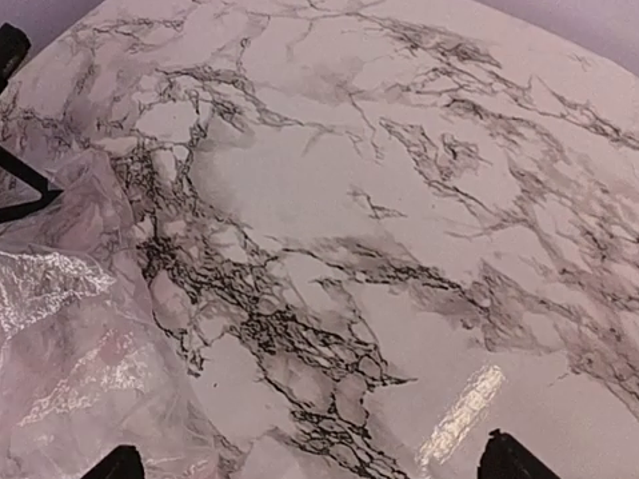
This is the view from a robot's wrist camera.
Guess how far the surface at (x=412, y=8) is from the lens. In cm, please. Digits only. 34.1
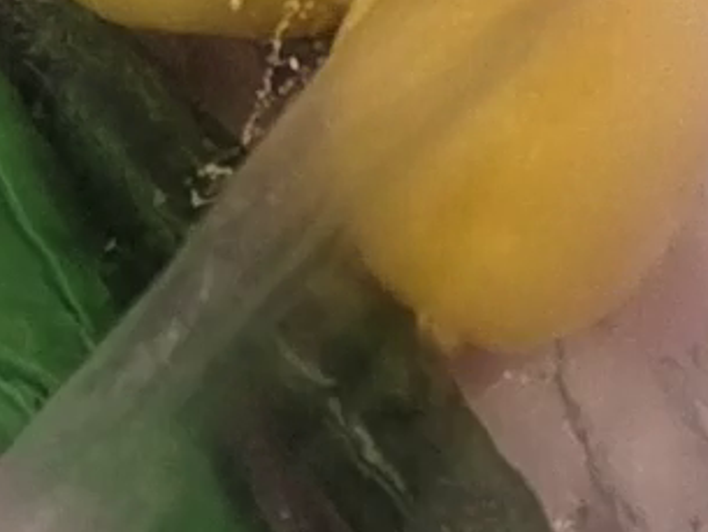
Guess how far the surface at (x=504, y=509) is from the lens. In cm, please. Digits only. 9.9
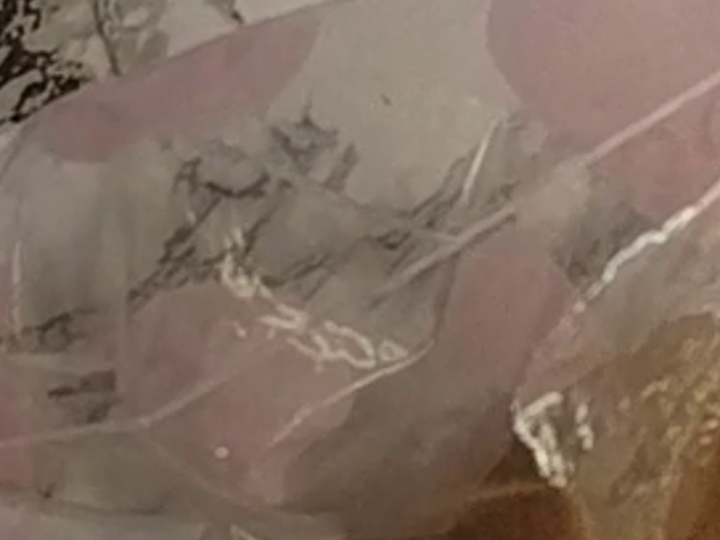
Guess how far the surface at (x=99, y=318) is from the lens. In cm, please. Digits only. 10.0
